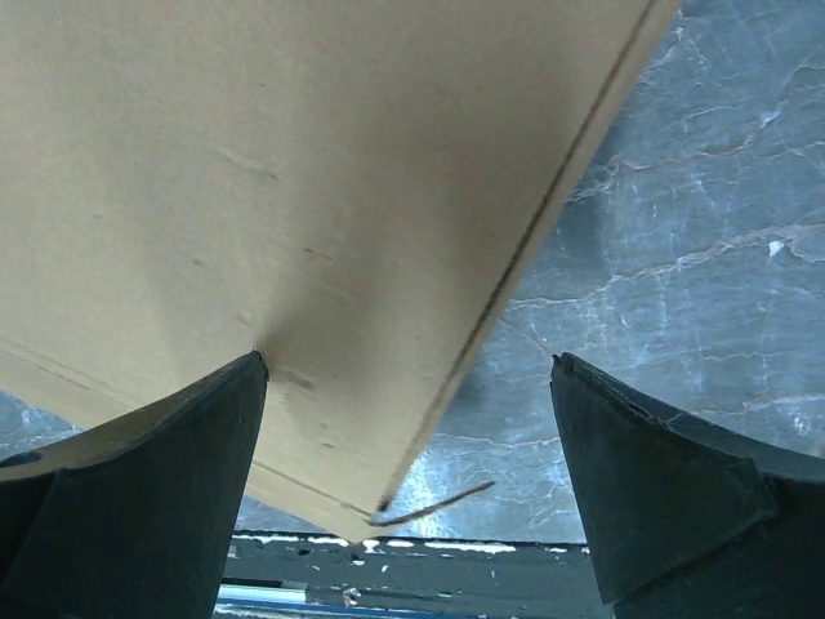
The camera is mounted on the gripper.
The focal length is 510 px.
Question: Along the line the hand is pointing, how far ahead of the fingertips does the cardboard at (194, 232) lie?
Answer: Close to 2.1 cm.

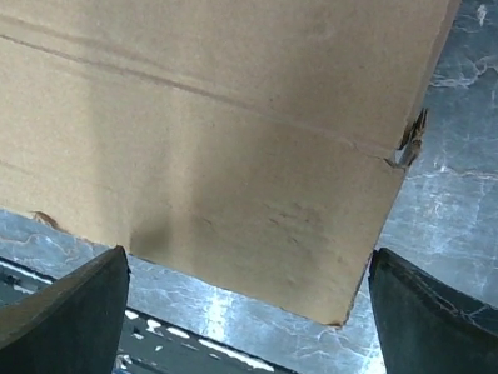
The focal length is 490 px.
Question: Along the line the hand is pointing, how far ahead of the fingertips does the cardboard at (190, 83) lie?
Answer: Close to 1.5 cm.

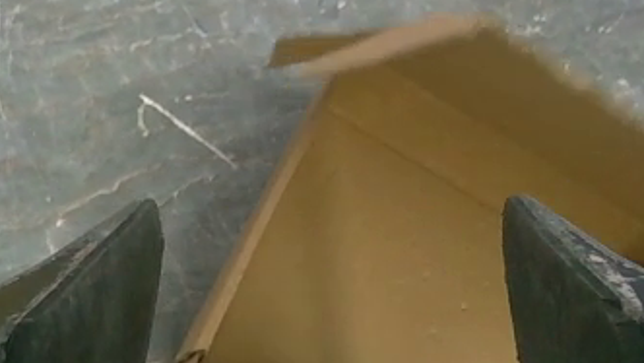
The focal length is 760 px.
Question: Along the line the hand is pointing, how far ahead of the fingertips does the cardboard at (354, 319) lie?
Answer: Close to 10.7 cm.

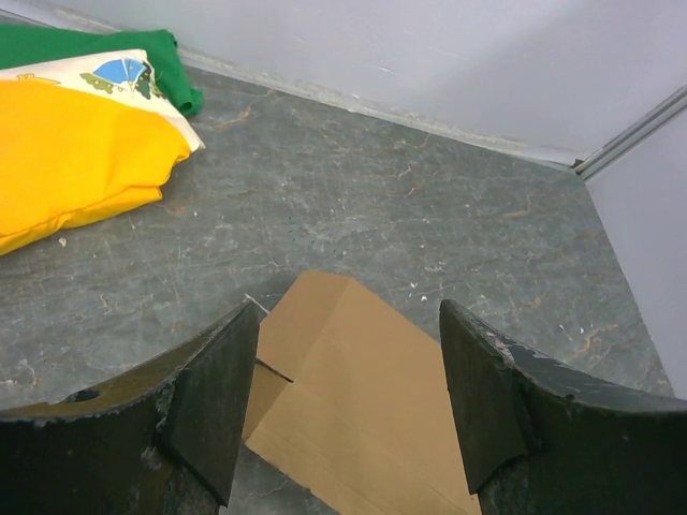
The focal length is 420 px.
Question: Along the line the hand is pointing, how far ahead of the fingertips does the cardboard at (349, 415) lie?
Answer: Close to 4.3 cm.

